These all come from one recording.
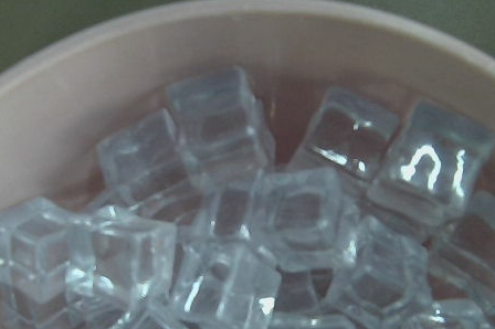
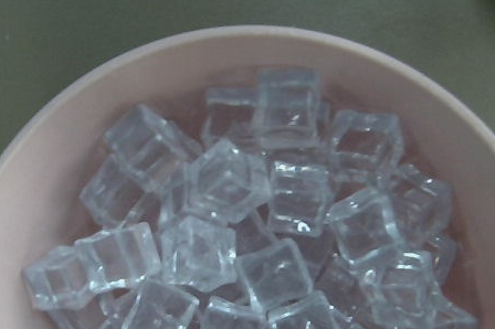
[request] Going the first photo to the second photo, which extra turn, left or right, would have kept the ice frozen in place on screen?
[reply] Left
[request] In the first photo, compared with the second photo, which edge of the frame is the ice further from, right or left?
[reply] Left
